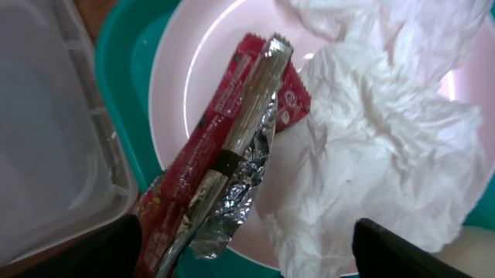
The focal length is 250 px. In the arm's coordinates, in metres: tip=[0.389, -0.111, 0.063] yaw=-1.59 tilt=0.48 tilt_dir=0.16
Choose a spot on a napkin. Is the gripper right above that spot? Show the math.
Napkin: pixel (371, 147)
Going straight down, the gripper lands at: (251, 209)
Offset right in the image ≈ 0.069 m
Offset up in the image ≈ 0.030 m
Image right, in the arm's axes = (cos(yaw), sin(yaw)) = (cos(-1.59), sin(-1.59)) = (-0.019, -1.000)
Image up, in the arm's axes = (-sin(yaw), cos(yaw)) = (1.000, -0.019)
Move = offset right * image right + offset up * image up = 0.069 * (-0.019, -1.000) + 0.030 * (1.000, -0.019) = (0.029, -0.070) m
Goal = tip + move = (0.389, -0.111) + (0.029, -0.070) = (0.418, -0.181) m
Distance to move = sqrt(0.029^2 + (-0.070)^2) = 0.076 m
Lined up (within 0.02 m)? 0.076 >= 0.02, so no
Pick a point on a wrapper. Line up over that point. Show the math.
Wrapper: pixel (233, 155)
Going straight down, the gripper lands at: (251, 209)
Offset right in the image ≈ -0.008 m
Offset up in the image ≈ 0.027 m
Image right, in the arm's axes = (cos(yaw), sin(yaw)) = (cos(-1.59), sin(-1.59)) = (-0.019, -1.000)
Image up, in the arm's axes = (-sin(yaw), cos(yaw)) = (1.000, -0.019)
Move = offset right * image right + offset up * image up = -0.008 * (-0.019, -1.000) + 0.027 * (1.000, -0.019) = (0.027, 0.007) m
Goal = tip + move = (0.389, -0.111) + (0.027, 0.007) = (0.416, -0.104) m
Distance to move = sqrt(0.027^2 + 0.007^2) = 0.028 m
Lined up before the move (within 0.02 m)? 0.028 >= 0.02, so no
